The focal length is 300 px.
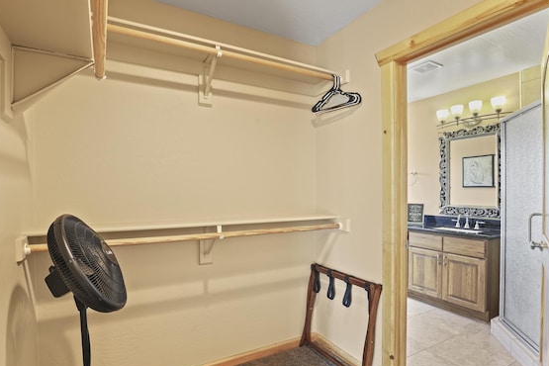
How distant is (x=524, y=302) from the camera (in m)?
2.40

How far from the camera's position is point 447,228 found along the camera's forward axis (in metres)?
3.67

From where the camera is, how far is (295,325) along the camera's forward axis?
245 centimetres

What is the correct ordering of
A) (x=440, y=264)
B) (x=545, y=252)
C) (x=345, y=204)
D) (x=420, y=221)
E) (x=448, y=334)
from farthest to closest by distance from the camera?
(x=420, y=221) > (x=440, y=264) > (x=448, y=334) > (x=345, y=204) > (x=545, y=252)

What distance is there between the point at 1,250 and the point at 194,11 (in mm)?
1755

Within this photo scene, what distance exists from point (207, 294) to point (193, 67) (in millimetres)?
1542

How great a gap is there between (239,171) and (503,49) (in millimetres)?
2562

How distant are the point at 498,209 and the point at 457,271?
88 centimetres

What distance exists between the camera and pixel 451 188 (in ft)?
12.4

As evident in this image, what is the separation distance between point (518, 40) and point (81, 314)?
3497 mm

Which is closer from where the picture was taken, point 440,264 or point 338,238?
point 338,238

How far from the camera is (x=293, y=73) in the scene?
2259 millimetres

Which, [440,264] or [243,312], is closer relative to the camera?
[243,312]

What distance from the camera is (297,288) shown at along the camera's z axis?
2464 mm

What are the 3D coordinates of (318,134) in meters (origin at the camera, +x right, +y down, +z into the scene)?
(0.36, -0.41, 2.53)

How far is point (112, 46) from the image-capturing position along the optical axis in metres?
1.82

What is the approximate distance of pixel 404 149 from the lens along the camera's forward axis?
1863 mm

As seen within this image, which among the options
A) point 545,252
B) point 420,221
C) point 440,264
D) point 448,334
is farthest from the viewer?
point 420,221

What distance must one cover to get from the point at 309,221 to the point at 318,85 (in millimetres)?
1114

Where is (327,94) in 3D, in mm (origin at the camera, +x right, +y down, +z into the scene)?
(391, -644, 2218)

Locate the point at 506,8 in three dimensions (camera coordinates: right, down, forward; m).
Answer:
(1.02, -0.76, 1.32)

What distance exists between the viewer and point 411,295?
3690 millimetres

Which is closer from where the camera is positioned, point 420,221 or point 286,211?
point 286,211
